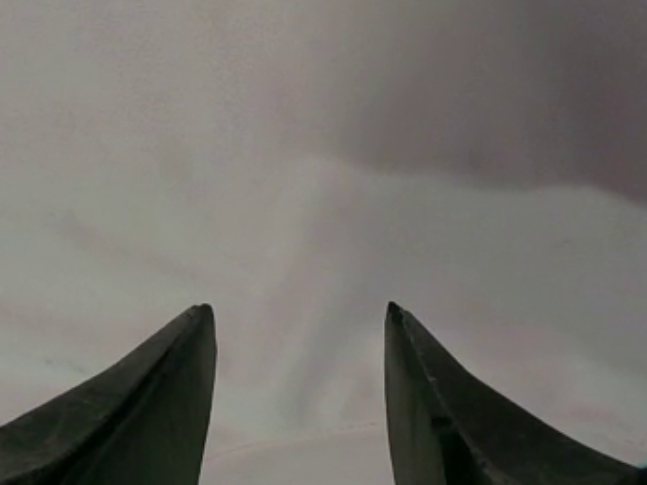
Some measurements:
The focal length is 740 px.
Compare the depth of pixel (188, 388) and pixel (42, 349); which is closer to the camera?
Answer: Pixel (188, 388)
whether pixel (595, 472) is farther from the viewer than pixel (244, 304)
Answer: No
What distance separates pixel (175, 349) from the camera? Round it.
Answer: ~5 in
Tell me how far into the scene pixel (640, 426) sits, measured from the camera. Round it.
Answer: ~9 in
